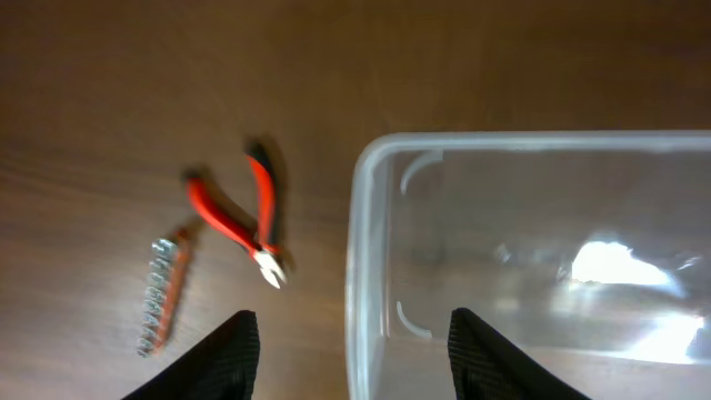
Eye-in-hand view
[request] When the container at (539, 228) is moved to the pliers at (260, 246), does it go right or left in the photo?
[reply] left
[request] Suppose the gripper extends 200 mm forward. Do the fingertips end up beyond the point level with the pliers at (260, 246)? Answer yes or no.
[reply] yes
